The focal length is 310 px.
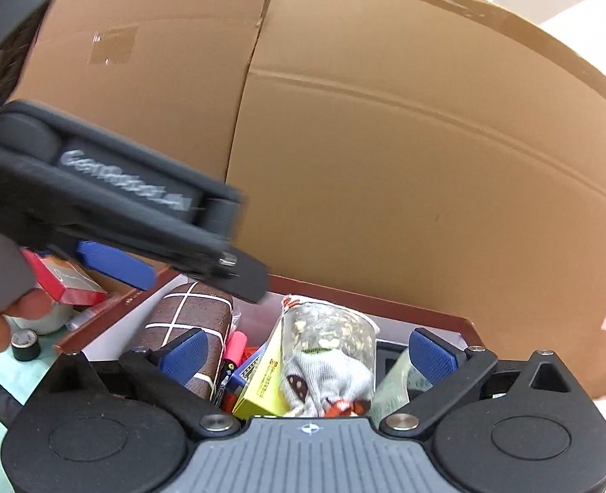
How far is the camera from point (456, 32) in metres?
0.24

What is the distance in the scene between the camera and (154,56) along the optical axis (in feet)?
0.85

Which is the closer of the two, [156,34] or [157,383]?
[157,383]

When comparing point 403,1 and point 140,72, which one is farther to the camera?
point 140,72

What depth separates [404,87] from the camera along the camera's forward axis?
0.26 metres

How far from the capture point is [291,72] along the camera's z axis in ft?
0.87

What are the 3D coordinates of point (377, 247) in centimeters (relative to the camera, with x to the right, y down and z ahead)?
(7.1, 0.1, 29.7)

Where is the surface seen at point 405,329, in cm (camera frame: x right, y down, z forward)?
(9.5, 7.7, 27.6)

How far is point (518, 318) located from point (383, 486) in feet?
1.19

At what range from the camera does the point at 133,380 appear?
72mm

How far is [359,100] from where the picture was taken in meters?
0.27

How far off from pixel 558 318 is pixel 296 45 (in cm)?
43.9

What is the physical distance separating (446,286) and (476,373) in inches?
9.82

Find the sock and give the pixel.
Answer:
[326, 373]

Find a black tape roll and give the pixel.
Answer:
(26, 344)

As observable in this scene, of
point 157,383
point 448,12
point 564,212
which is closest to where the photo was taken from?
point 157,383

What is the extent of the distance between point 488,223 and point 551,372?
0.821 feet

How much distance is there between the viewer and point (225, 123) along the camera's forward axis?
0.919 feet

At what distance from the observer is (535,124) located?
0.827 ft
